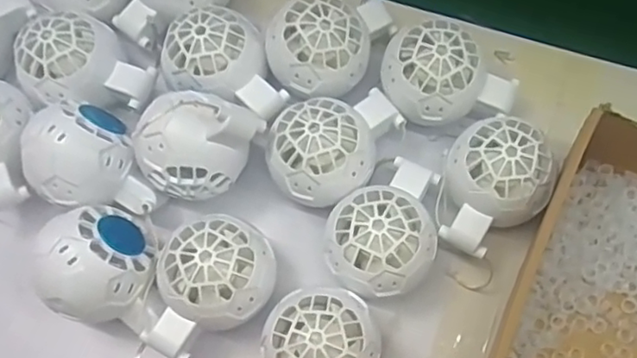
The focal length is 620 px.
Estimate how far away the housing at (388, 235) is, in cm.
35.4
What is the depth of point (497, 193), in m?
0.33
